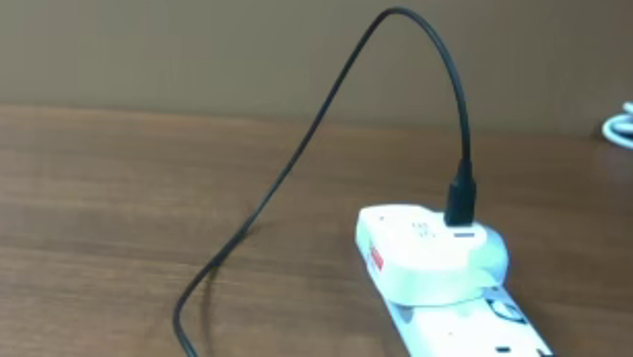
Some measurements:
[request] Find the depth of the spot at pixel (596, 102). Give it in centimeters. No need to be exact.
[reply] Roughly 66 centimeters.
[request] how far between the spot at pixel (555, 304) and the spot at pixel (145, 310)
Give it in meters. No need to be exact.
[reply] Around 0.25 meters.
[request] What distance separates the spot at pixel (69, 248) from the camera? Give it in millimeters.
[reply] 425 millimeters from the camera.
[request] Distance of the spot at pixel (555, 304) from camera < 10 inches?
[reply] No.
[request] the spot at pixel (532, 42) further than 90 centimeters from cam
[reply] No.
